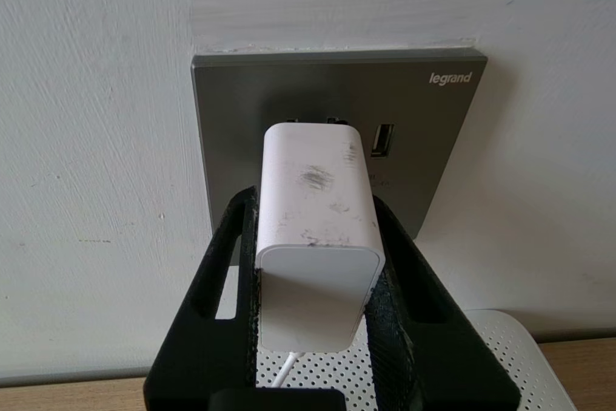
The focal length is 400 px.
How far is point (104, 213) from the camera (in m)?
0.16
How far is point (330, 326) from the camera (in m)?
0.11
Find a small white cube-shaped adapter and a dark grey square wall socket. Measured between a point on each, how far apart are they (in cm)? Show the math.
Small white cube-shaped adapter: at (319, 243), depth ≈ 8.6 cm
Dark grey square wall socket: at (397, 93), depth ≈ 12.0 cm
Offset in the image plane ≈ 5.2 cm
Depth offset = 12.0 − 8.6 = 3.4 cm
Total distance = √(offset in the image plane² + depth offset²) = √(5.2² + 3.4²) = 6.2 cm
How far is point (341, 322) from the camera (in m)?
0.11
